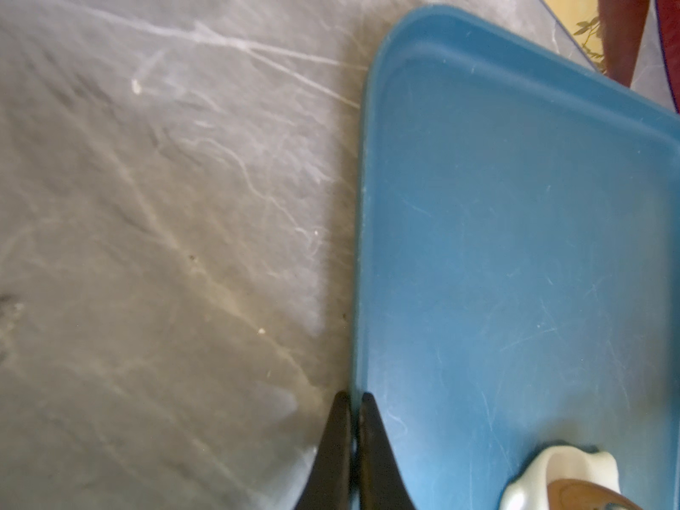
In this picture, how far from the camera is the point at [104, 308]? Round it. Spell it out.
three inches
Am I right that the point at [492, 230] is closer to the camera than the point at [243, 77], or not?
no
From where this photo was taken, how far away is the point at [195, 52]? Round it. Spell it out.
three inches
If I drew a straight line from the point at [243, 77] to the point at [635, 291], how long would it be? Round it. Spell it out.
nine inches
The point at [438, 101] and the point at [635, 291]: which one is nearer to the camera?
the point at [438, 101]
Distance, the point at [195, 52] to the point at [104, 308]? Round it. Spell it out.
three inches
